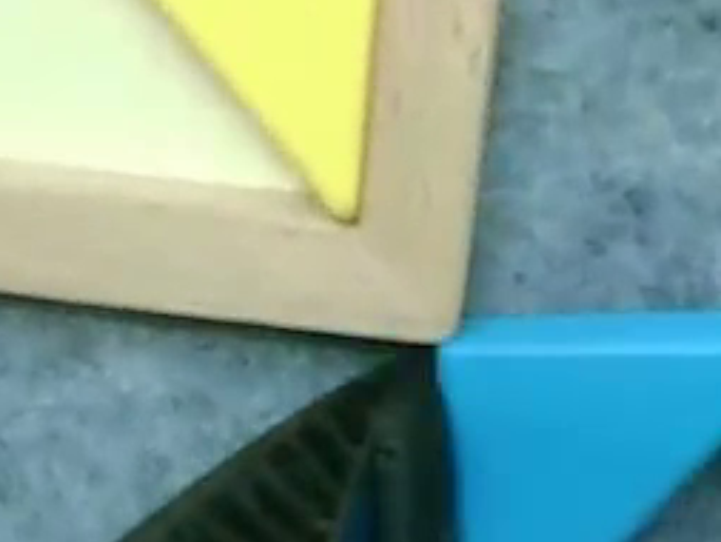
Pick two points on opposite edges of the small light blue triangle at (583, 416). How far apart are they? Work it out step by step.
True size ≈ 2.1 cm
Opposite edges: (489, 321), (667, 501)
Size in pixels = sqrt((667 - 489)^2 + (501 - 321)^2) = 253 px
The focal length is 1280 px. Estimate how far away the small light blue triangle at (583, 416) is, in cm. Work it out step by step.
Distance from the camera = focal length * true size / size in pixels = 1280 * 2.1 / 253 = 10.6 cm
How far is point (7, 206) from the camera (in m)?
0.112
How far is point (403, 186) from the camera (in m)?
0.105
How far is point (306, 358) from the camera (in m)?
0.120
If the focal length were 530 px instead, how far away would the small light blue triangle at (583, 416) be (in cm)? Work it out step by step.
Distance from the camera = focal length * true size / size in pixels = 530 * 2.1 / 253 = 4.4 cm
